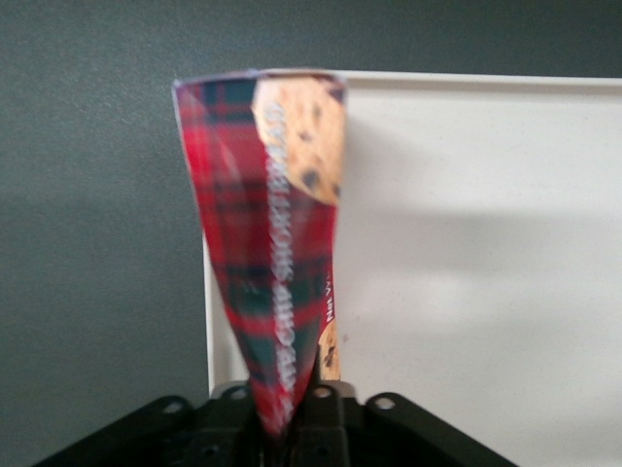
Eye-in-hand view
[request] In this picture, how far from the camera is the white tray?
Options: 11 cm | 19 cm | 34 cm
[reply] 19 cm
